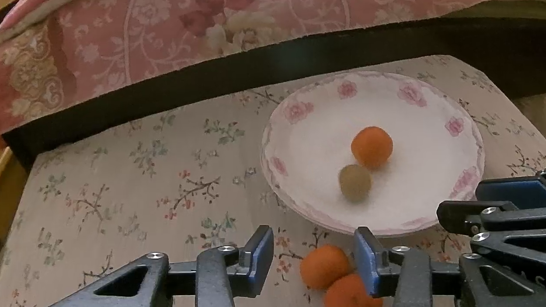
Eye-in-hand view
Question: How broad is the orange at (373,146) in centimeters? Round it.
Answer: About 3 centimeters

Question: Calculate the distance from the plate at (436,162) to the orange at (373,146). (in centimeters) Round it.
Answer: About 6 centimeters

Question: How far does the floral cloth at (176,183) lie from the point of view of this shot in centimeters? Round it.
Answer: About 28 centimeters

